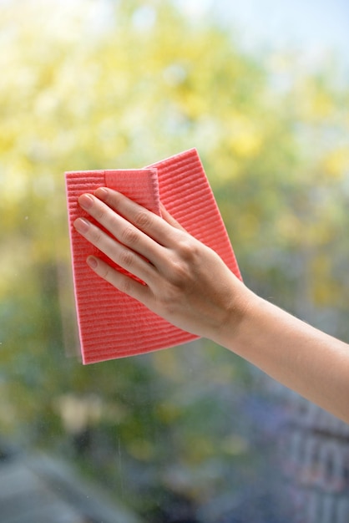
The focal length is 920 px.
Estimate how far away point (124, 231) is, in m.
0.737
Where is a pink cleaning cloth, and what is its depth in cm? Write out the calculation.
Position in the image: (107, 302)
Opposite edges: (97, 361), (179, 154)
Apparent size = √((179 − 97)² + (361 − 154)²) = 223 px
Physical size ≈ 19.5 cm
Depth = focal length × physical size / apparent size = 920 × 19.5 / 223 = 80.4 cm
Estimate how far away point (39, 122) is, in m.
0.863
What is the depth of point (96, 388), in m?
0.888
